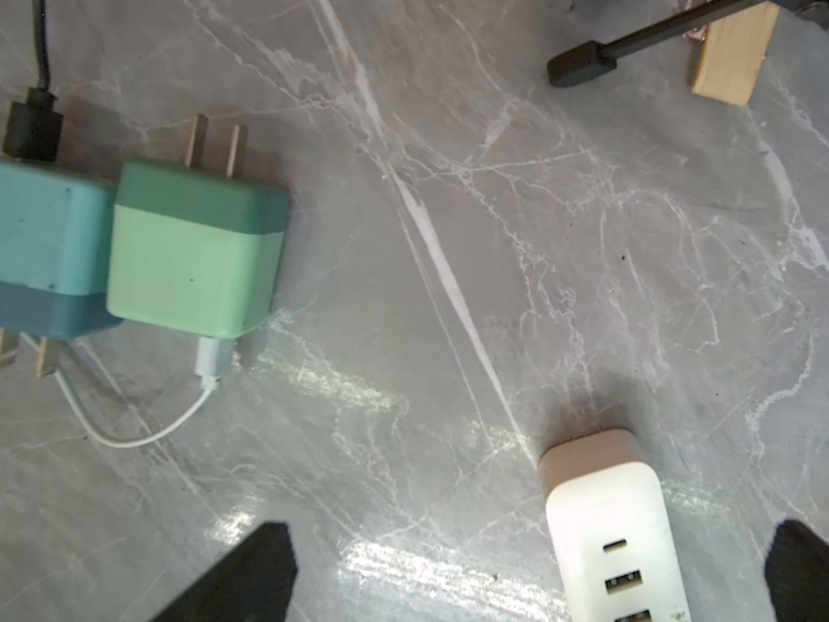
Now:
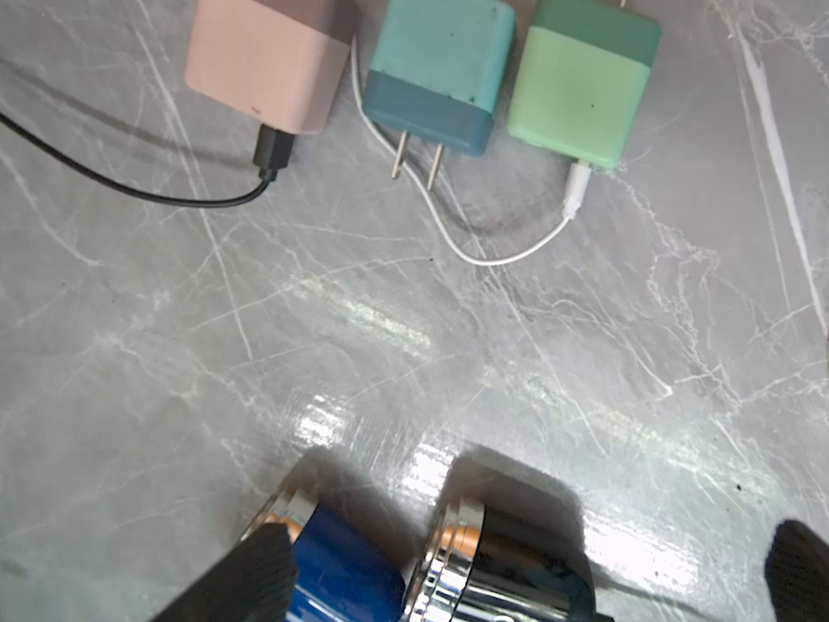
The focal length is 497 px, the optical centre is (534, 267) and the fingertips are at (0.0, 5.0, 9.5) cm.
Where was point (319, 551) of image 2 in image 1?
out of view
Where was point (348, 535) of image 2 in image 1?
out of view
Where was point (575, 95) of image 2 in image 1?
[172, 272]
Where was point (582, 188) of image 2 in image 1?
[210, 361]
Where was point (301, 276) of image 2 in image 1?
out of view
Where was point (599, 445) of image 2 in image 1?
[305, 616]
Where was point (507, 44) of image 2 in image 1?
[95, 222]
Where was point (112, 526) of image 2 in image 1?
out of view
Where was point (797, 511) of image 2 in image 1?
out of view
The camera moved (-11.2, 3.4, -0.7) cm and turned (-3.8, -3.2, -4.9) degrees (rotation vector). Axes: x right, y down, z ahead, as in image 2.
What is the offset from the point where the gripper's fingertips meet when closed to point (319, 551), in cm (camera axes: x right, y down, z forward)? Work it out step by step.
Match in image 1: out of view, so can't triangulate
Estimated depth ~ 18.5 cm
Right of the camera ~ -8.0 cm
Down from the camera ~ 9.9 cm
From the fingertips = (right, down, depth) - fingertips = (-8.0, 9.9, 18.5) - (0.0, 5.0, 9.5) = (-8.0, 4.9, 9.0) cm
Between the fingers? no
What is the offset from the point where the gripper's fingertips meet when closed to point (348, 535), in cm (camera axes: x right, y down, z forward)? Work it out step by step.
Match in image 1: out of view, so can't triangulate
Estimated depth ~ 19.6 cm
Right of the camera ~ -7.3 cm
Down from the camera ~ 9.9 cm
From the fingertips = (right, down, depth) - fingertips = (-7.3, 9.9, 19.6) - (0.0, 5.0, 9.5) = (-7.3, 4.9, 10.1) cm
Between the fingers? no
